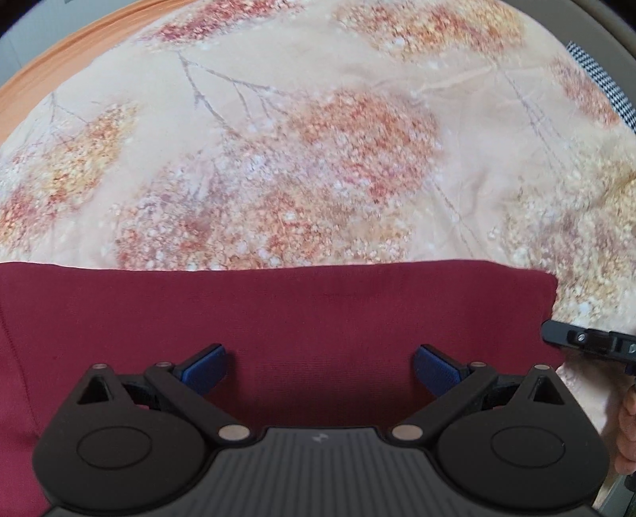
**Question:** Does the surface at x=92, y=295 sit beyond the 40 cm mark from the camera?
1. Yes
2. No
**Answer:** 2

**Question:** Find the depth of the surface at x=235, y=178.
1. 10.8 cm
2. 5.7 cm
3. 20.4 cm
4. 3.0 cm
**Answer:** 3

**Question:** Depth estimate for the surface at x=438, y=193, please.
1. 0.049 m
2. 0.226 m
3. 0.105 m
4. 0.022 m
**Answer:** 2

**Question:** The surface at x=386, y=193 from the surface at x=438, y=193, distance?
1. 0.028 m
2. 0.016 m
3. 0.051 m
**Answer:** 3

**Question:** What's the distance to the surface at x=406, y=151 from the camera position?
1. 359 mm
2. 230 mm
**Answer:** 2

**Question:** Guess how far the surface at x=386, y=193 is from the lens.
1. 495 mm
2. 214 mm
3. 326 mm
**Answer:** 2

